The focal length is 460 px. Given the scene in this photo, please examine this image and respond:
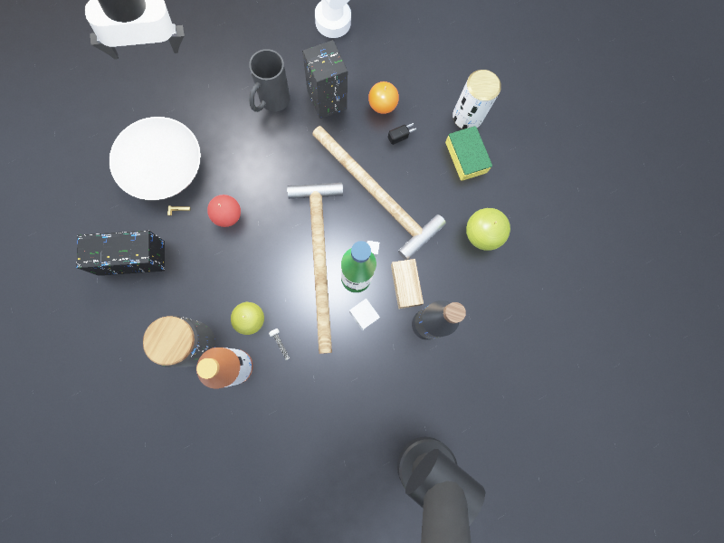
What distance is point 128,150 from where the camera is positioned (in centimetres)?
92.5

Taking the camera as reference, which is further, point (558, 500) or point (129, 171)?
point (129, 171)

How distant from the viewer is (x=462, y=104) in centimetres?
92.1

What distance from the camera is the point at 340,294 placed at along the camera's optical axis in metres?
0.91

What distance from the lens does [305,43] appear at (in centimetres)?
101.2

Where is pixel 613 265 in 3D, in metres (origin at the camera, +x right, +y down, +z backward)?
(0.516, -0.012, -0.947)

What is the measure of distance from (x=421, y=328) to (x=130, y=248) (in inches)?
21.28

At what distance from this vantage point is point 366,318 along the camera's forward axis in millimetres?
858

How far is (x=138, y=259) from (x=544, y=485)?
85.4cm

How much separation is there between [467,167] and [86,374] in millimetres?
835

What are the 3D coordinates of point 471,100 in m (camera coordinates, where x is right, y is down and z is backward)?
(0.210, -0.331, -0.888)

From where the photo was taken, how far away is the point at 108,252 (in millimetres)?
826

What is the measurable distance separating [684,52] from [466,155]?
1.958 ft

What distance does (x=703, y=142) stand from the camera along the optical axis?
1011 millimetres

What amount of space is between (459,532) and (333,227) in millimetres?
581

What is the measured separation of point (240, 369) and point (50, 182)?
56.9 cm

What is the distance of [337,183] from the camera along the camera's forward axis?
3.051ft

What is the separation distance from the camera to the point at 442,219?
3.023 ft

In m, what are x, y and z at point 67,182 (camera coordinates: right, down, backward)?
(-0.593, -0.180, -0.927)

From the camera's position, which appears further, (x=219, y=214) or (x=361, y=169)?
(x=361, y=169)
